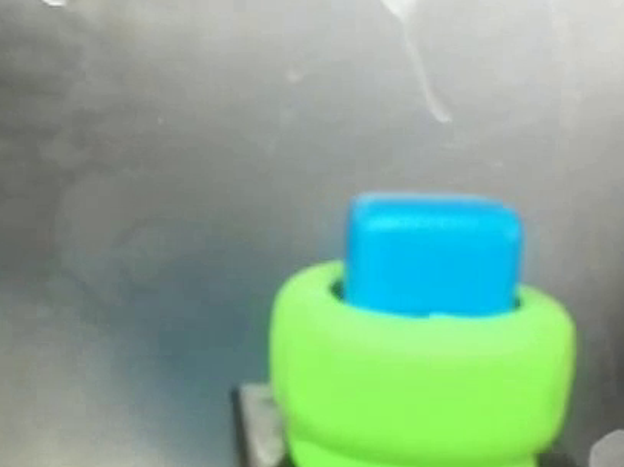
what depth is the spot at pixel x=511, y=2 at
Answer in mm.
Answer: Around 290 mm.
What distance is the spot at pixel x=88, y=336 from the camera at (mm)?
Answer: It's roughly 304 mm from the lens.
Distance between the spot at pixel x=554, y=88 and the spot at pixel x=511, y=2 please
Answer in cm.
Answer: Around 2.4 cm, point to point.
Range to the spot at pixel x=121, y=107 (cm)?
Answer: That's 29.0 cm.
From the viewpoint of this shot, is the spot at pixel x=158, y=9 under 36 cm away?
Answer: Yes
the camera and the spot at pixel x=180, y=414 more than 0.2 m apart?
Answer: Yes
